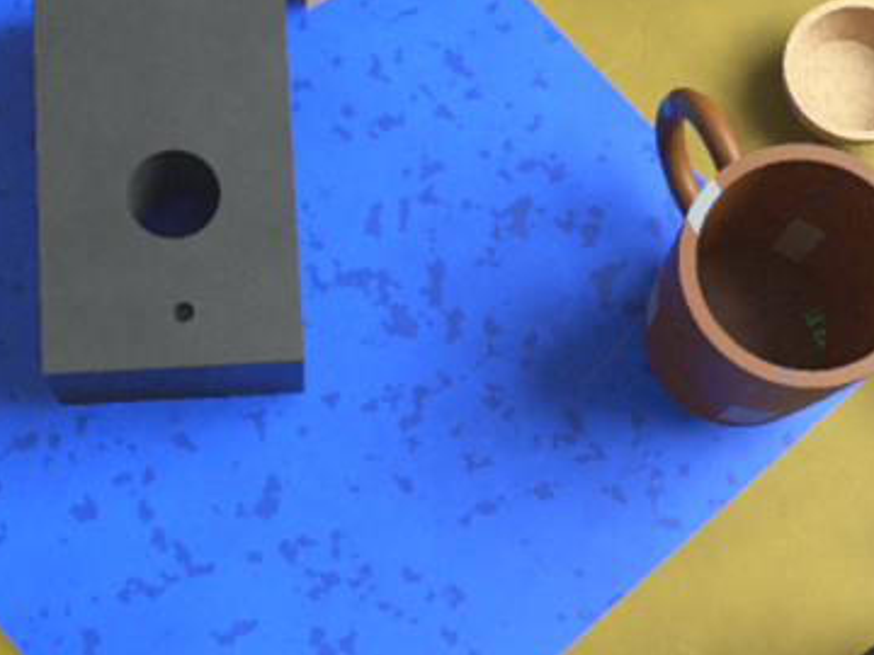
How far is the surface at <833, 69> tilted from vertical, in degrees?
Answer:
90
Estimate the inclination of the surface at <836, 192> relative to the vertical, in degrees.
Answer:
2
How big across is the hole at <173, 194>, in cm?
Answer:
3
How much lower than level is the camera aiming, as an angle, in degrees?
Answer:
75
